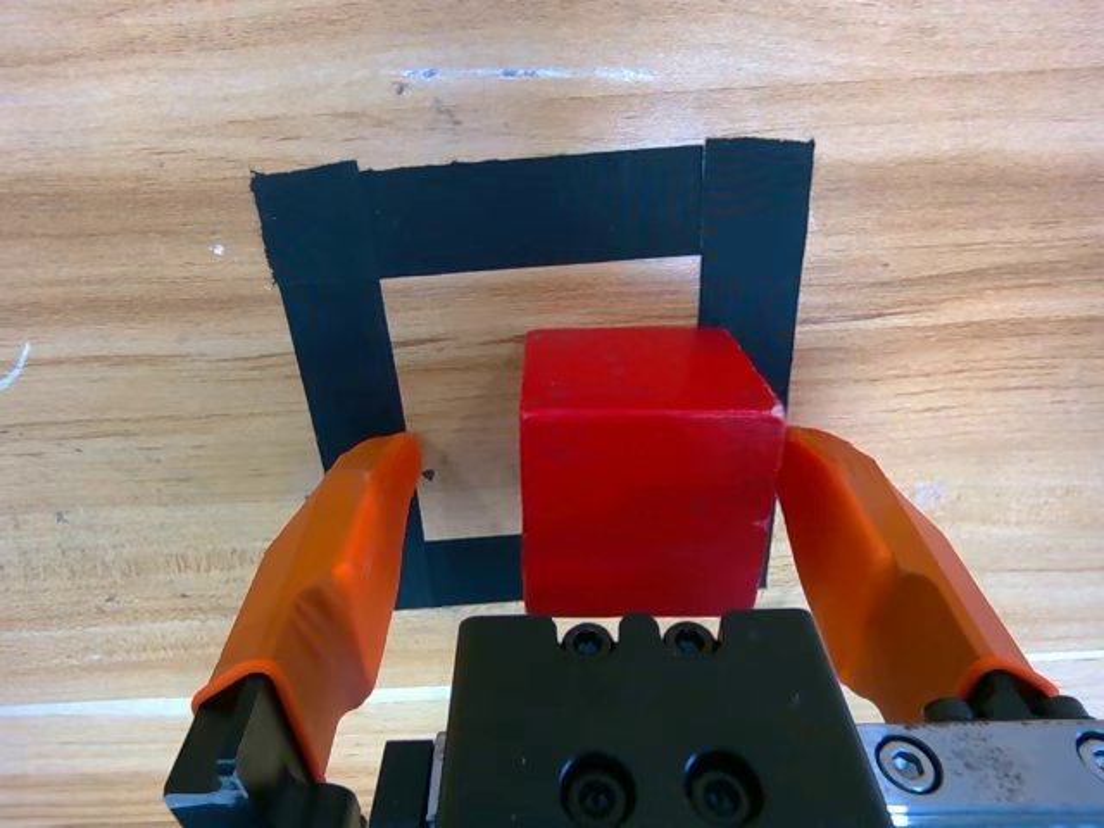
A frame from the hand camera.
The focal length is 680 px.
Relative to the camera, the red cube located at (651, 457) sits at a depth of 10.1 centimeters.
